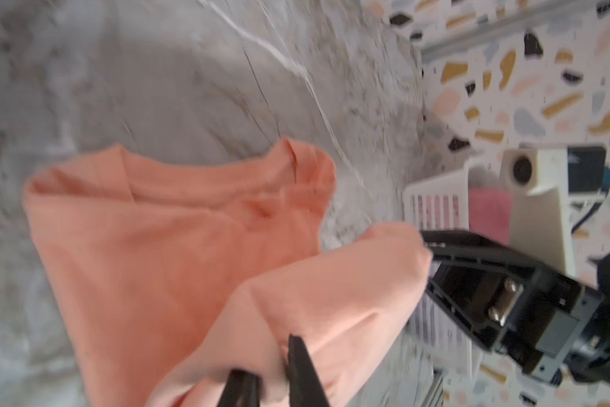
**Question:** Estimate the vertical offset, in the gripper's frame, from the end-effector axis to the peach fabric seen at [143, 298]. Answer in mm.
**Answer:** The TCP, moving up or down in the gripper's frame to center on the peach fabric seen at [143, 298], needs to go 46 mm down.

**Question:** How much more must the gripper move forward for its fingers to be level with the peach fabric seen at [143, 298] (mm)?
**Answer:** Roughly 71 mm ahead of the tips.

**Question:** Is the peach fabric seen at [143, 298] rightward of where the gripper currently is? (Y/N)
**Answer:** N

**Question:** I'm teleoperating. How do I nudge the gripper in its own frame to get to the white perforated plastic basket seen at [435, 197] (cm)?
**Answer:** It's 26.4 cm to the right, 11.5 cm down and 33.7 cm forward in the gripper's frame.

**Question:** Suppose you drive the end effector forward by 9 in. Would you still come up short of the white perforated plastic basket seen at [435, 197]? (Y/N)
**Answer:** Y

